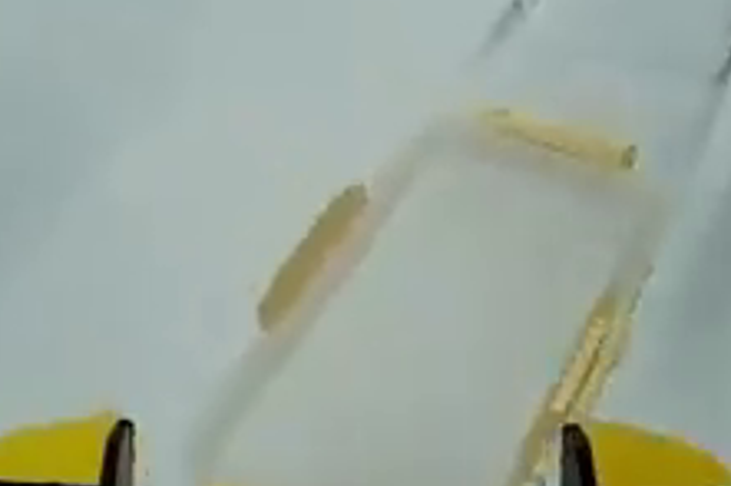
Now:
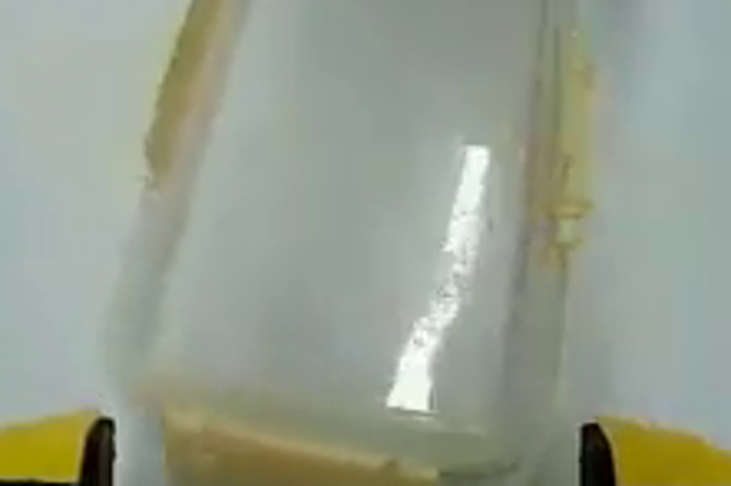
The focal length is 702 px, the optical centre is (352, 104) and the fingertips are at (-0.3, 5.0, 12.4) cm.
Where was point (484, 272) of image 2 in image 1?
[482, 475]
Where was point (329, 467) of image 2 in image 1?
out of view
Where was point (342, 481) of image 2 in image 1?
out of view
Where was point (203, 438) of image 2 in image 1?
out of view
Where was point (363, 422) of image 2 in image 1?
out of view
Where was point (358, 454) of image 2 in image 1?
out of view
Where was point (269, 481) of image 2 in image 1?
out of view
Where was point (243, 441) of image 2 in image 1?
out of view
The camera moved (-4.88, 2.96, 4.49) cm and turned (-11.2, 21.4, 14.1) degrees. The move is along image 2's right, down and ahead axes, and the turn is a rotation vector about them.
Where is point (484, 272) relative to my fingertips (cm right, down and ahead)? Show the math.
In image 1: (482, 475)
Lens distortion: too large to triangulate
Estimated depth ≈ 17.2 cm
Right of the camera ≈ 3.3 cm
Down from the camera ≈ 4.3 cm
Offset = (right, down, depth) − fingertips = (3.3, 4.3, 17.2) − (-0.3, 5.0, 12.4) = (3.6, -0.7, 4.8) cm
If I closed now, would that point be between the fingertips? no
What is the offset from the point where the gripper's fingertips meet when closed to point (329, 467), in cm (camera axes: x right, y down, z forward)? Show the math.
In image 1: out of view, so can't triangulate
Estimated depth ≈ 14.0 cm
Right of the camera ≈ -0.5 cm
Down from the camera ≈ 8.0 cm
Offset = (right, down, depth) − fingertips = (-0.5, 8.0, 14.0) − (-0.3, 5.0, 12.4) = (-0.2, 3.0, 1.6) cm
If I closed now, would that point be between the fingertips? no
